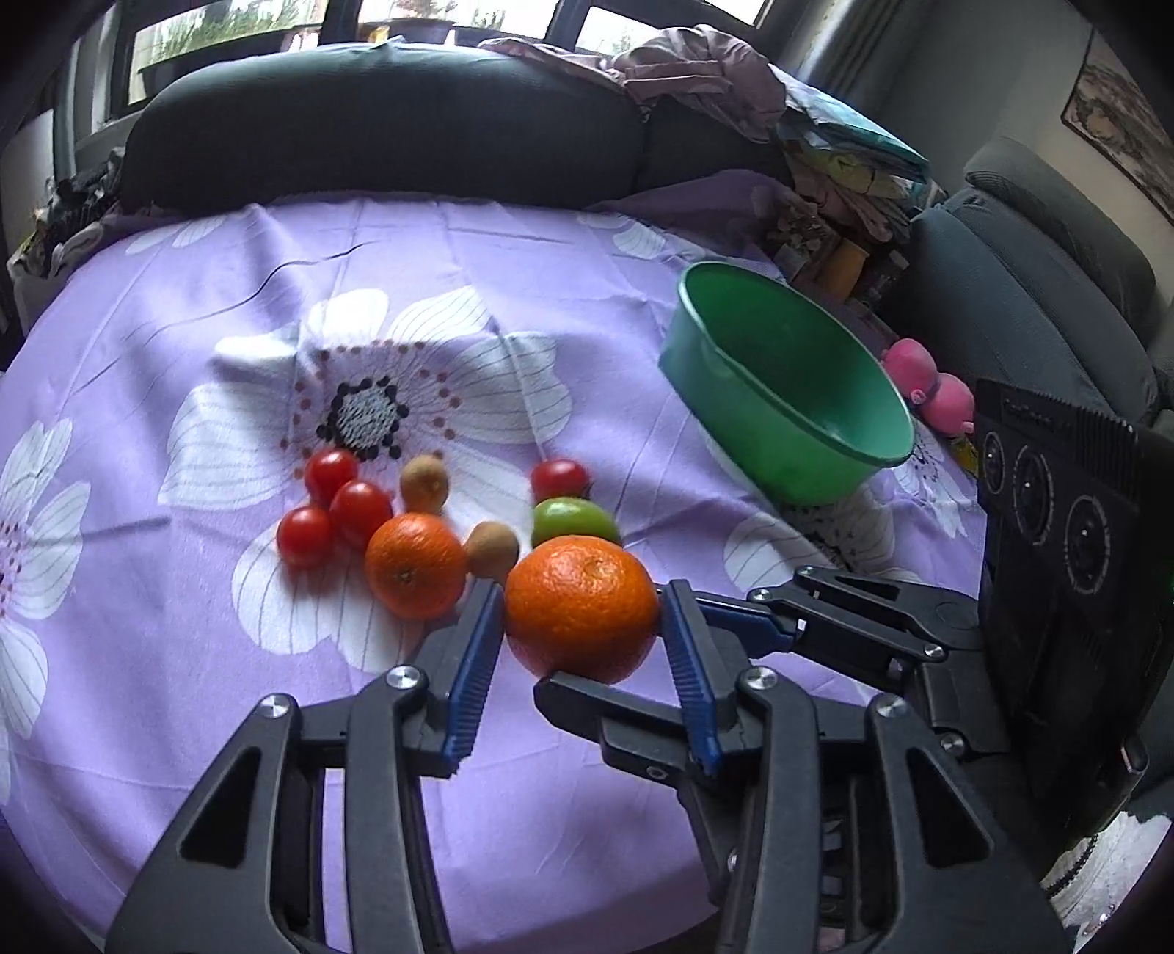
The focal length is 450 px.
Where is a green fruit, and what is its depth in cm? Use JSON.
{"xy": [560, 514], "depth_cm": 19.7}
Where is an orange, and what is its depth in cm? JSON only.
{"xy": [417, 564], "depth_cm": 15.7}
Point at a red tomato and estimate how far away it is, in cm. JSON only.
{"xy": [303, 531], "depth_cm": 16.2}
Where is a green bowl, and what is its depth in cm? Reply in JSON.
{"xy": [776, 379], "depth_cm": 36.7}
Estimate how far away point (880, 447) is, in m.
0.288
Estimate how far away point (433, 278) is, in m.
0.304
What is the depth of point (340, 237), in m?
0.327
